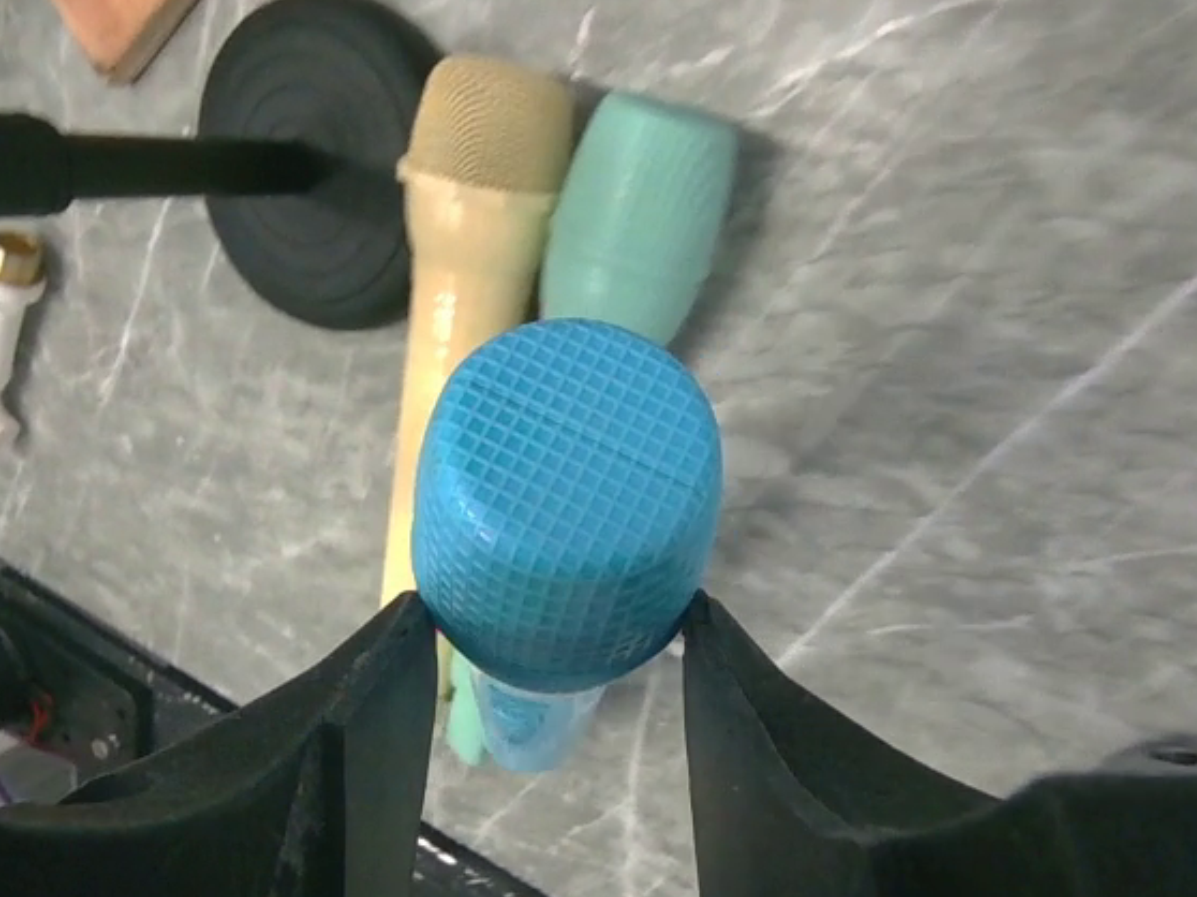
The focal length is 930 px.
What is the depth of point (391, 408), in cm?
34.1
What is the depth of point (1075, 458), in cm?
24.4
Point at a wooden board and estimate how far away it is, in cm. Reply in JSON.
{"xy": [121, 28], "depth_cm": 32.9}
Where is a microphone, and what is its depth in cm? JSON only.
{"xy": [481, 168], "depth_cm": 24.8}
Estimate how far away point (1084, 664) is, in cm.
25.8
